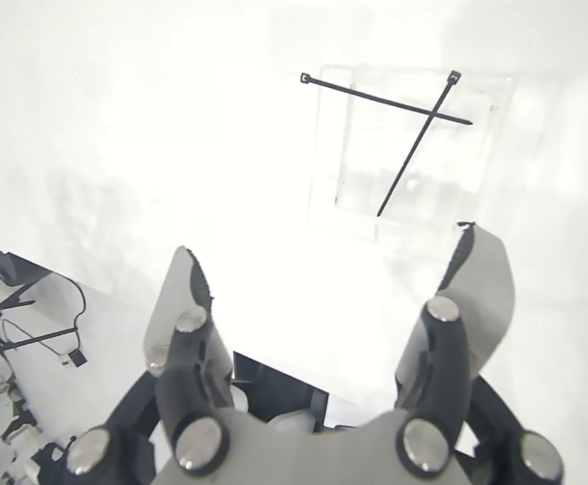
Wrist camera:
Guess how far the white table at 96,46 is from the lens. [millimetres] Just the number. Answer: 283
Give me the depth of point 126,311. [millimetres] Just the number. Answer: 1952
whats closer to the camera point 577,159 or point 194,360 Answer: point 194,360
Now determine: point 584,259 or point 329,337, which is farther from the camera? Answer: point 329,337
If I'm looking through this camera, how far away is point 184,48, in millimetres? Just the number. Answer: 238
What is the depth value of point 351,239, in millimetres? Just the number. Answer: 222
